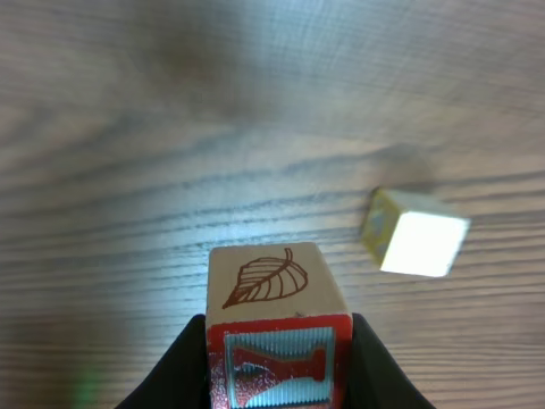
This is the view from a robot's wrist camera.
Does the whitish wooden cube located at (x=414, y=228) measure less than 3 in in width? Yes.
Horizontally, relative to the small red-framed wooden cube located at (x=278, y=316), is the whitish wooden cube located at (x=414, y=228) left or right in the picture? Right.
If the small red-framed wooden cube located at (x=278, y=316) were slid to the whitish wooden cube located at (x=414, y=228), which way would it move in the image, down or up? Up.
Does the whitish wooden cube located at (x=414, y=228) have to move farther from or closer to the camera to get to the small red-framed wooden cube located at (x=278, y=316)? Closer.
